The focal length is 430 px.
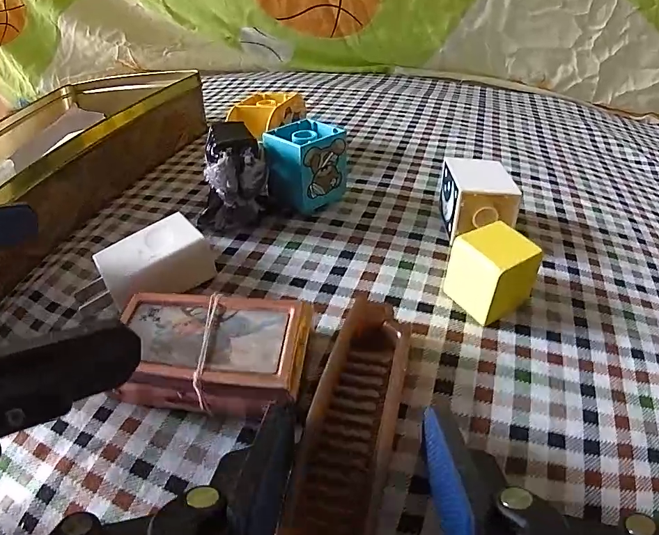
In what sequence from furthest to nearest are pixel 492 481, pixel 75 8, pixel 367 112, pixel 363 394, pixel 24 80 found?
pixel 24 80, pixel 75 8, pixel 367 112, pixel 363 394, pixel 492 481

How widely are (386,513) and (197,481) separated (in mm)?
57

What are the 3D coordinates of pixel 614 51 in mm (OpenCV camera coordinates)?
(313, -254, 358)

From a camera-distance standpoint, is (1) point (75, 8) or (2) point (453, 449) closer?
(2) point (453, 449)

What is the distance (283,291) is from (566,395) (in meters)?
0.120

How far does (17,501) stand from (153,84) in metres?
0.346

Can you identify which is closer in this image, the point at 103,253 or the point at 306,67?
the point at 103,253

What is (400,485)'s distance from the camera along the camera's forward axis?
11.2cm

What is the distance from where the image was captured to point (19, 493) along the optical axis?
0.103 m

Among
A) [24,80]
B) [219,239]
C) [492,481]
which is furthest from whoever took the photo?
[24,80]

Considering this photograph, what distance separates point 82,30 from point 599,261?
2.186 feet

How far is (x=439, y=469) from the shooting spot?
0.294 feet

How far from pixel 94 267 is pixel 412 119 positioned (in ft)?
0.899

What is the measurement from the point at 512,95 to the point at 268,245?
368 mm

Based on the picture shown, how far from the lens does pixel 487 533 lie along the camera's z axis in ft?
0.193

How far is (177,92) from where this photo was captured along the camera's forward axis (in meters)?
0.296

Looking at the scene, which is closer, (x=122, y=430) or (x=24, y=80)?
(x=122, y=430)

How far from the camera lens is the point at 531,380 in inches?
5.43

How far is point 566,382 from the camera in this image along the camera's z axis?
0.447 feet

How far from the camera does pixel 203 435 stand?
0.417ft

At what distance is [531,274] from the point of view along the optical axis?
0.518 ft

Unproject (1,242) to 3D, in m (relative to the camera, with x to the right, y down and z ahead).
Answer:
(-0.140, -0.014, 0.143)

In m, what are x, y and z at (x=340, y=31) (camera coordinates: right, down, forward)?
(0.008, -0.266, 0.429)
